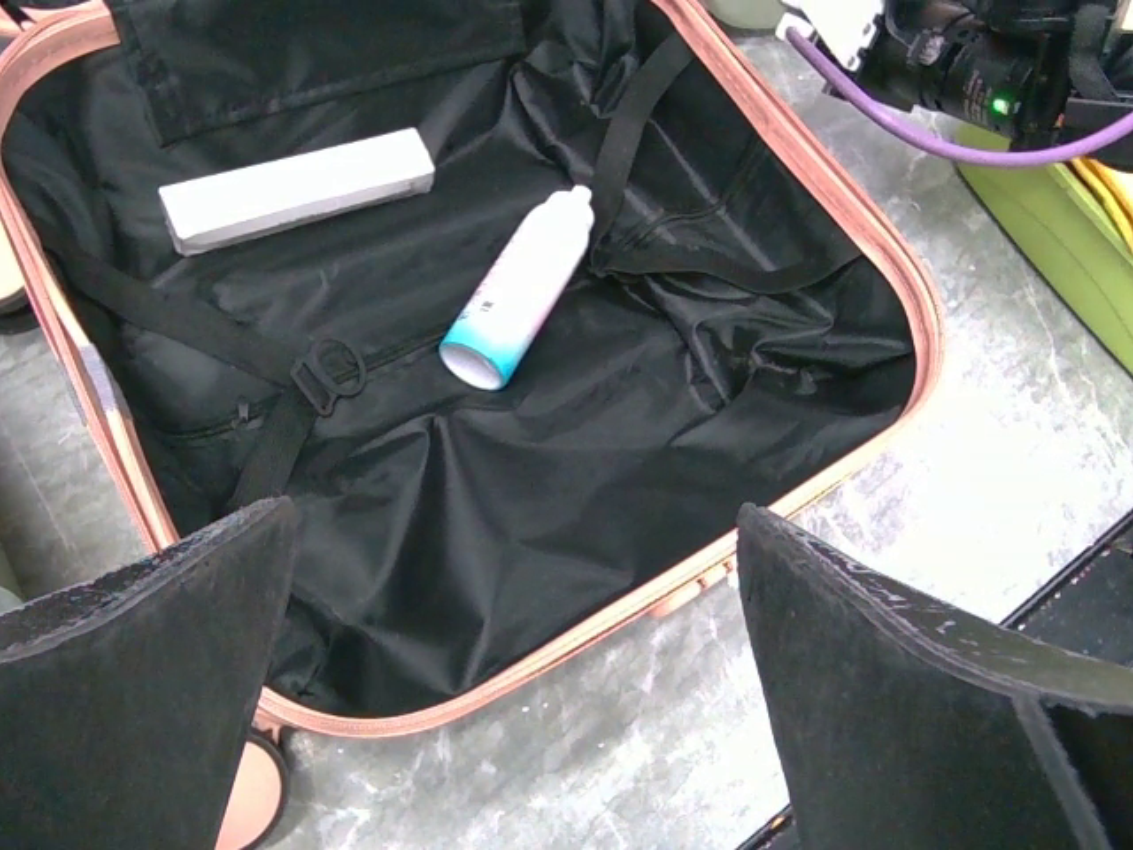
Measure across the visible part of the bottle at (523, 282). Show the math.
Real size: about 4.3 cm
Endpoints: (495, 264), (554, 303)
Apparent size = sqrt((554 - 495)^2 + (303 - 264)^2) = 71 px
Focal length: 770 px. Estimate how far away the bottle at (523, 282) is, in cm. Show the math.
Depth = focal length * real size / apparent size = 770 * 4.3 / 71 = 46.6 cm
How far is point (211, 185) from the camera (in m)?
0.453
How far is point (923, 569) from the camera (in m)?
0.489
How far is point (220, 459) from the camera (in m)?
0.404
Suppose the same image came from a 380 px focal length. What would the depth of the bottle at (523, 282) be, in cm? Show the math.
Depth = focal length * real size / apparent size = 380 * 4.3 / 71 = 23.0 cm
